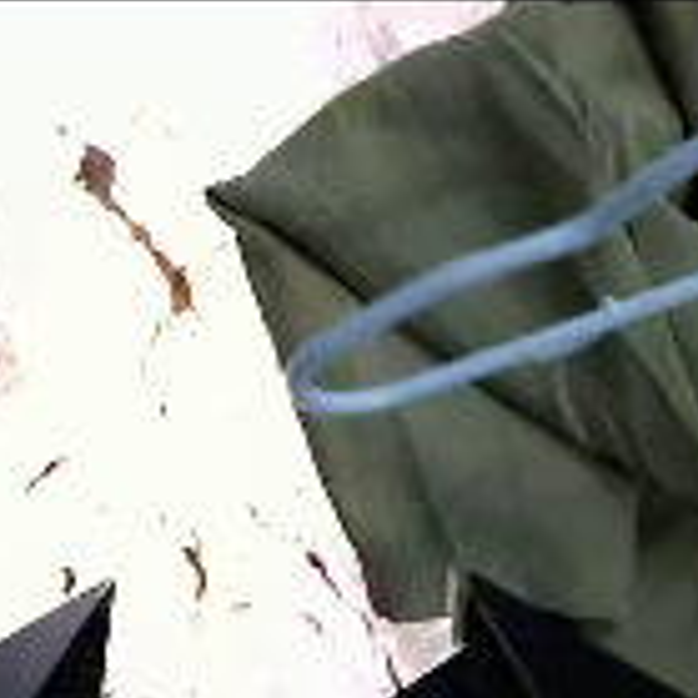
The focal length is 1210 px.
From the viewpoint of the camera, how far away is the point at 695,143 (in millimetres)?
363

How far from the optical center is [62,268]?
0.321m

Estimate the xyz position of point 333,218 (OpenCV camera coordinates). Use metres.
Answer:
(-0.004, -0.036, 0.339)

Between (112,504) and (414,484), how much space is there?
0.085m

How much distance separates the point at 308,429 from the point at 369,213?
62 millimetres

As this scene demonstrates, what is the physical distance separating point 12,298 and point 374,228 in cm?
10.1

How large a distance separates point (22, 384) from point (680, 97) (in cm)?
20.5

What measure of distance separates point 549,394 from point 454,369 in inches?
1.07

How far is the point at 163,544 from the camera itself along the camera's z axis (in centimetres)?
32.1

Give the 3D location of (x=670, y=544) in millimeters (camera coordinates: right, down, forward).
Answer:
(97, 59, 369)

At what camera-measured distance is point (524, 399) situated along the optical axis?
34.3cm

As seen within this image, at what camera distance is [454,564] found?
1.109 feet

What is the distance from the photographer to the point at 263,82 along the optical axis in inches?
13.26

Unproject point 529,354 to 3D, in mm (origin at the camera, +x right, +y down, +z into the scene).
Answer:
(50, 2, 341)

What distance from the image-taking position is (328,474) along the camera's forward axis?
34.0cm

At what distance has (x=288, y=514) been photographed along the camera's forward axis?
0.334 meters

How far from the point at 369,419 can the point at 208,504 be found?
52mm

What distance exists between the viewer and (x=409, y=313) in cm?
34.1
